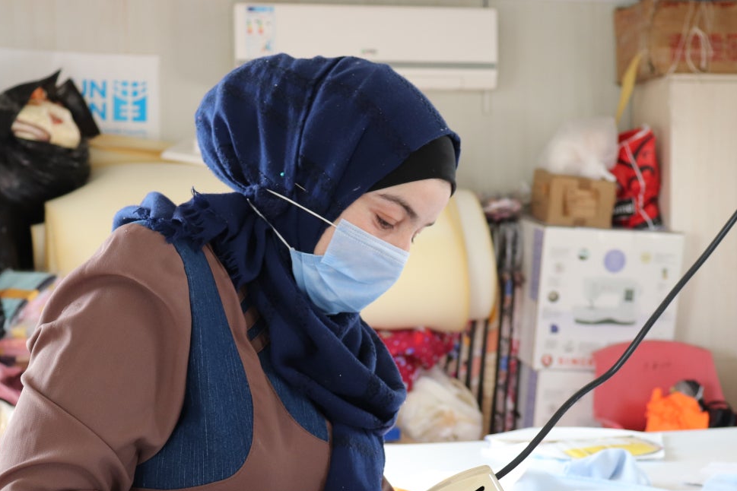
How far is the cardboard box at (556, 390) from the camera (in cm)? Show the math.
Edges: (518, 396), (592, 396)
True span ≈ 32.6 cm
Apparent span = 592 − 518 = 74 px
Focal length ≈ 1050 px
Depth = focal length × true span ÷ apparent span = 1050 × 32.6 ÷ 74 = 462.6 cm
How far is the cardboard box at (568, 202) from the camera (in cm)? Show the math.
Edges: (531, 193), (614, 207)
True span ≈ 36.5 cm
Apparent span = √((614 − 531)² + (207 − 193)²) = 84 px
Depth = focal length × true span ÷ apparent span = 1050 × 36.5 ÷ 84 = 456.2 cm
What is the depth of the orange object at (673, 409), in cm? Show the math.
Edges: (646, 415), (709, 415)
True span ≈ 24.9 cm
Apparent span = 709 − 646 = 63 px
Depth = focal length × true span ÷ apparent span = 1050 × 24.9 ÷ 63 = 415.0 cm
